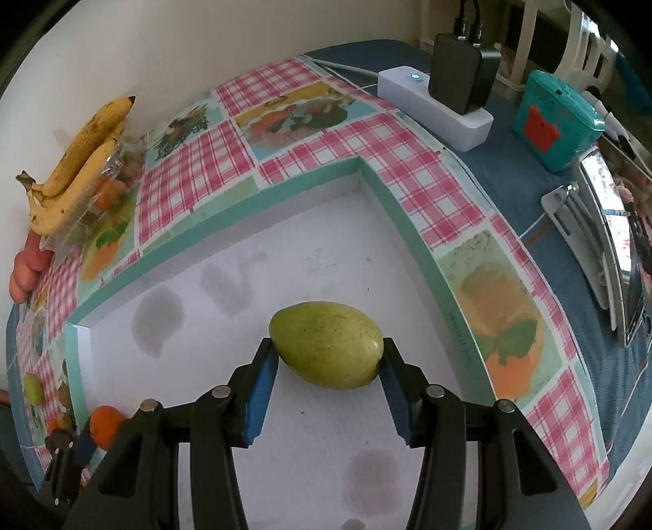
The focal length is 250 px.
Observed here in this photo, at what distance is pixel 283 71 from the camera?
0.24 meters

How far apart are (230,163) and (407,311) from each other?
0.17m

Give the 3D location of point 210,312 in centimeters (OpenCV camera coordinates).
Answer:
(-7.2, 2.0, 14.5)

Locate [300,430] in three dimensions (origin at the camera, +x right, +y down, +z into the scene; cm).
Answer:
(-1.3, 8.0, 11.7)

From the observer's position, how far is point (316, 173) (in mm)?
145

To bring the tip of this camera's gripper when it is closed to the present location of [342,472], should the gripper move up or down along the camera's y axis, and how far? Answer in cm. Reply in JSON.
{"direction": "down", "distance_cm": 6.7}

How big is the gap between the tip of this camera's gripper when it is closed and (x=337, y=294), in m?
0.03

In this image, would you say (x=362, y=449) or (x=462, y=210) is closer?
(x=362, y=449)

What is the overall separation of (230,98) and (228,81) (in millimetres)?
65

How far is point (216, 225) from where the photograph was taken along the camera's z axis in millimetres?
150

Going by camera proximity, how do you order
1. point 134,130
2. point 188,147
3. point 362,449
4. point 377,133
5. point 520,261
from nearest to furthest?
point 362,449, point 520,261, point 377,133, point 188,147, point 134,130

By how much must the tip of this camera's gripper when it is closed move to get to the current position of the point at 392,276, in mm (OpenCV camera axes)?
(36, -39, 7)

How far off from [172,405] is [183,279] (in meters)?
0.09

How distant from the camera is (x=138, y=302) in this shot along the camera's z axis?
15.6 cm

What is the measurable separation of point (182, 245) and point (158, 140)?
22.6cm

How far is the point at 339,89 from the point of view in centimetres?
21.2

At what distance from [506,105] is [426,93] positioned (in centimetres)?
14.7

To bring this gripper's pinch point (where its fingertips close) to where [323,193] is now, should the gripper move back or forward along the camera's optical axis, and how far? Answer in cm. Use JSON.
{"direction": "forward", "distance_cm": 2.6}

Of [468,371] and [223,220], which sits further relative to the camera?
[223,220]

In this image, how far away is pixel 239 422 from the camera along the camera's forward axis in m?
0.07

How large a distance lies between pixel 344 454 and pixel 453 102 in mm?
252

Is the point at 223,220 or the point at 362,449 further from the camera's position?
the point at 223,220

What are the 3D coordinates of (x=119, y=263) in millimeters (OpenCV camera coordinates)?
(-185, -15, 169)

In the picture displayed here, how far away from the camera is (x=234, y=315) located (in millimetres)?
142

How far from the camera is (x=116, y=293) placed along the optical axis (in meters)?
0.16

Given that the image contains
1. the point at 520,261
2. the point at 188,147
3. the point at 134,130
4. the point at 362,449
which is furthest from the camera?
the point at 134,130

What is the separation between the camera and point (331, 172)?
150 millimetres
